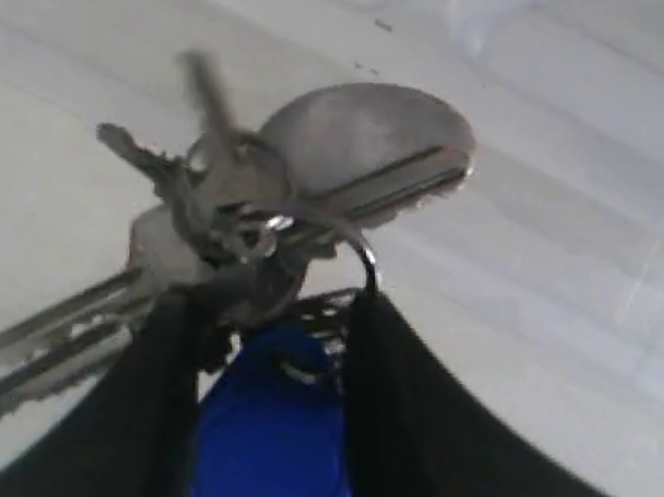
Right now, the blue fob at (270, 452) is 0.019 metres from the gripper tips.
